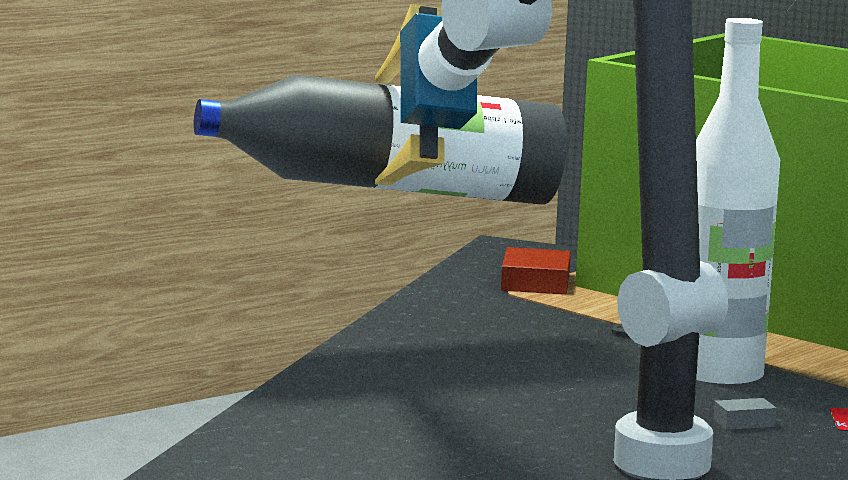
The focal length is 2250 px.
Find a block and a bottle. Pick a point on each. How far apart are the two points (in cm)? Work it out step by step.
Block: at (744, 413), depth ≈ 177.5 cm
Bottle: at (738, 210), depth ≈ 185.2 cm
Gap in the image plane ≈ 16.1 cm
Depth gap = 185.2 - 177.5 = 7.7 cm
Distance = √(gap in the image plane² + depth gap²) = √(16.1² + 7.7²) = 17.8 cm
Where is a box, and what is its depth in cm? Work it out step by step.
Location: (535, 270)
Edge pixels: (502, 268), (569, 272)
Apparent size = √((569 - 502)² + (272 - 268)²) = 67 px
Actual size ≈ 6.3 cm
Depth = focal length · actual size / apparent size = 2250 · 6.3 / 67 = 211.6 cm
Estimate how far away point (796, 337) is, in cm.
201.8
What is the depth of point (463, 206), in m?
5.03
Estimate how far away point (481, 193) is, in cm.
192.2
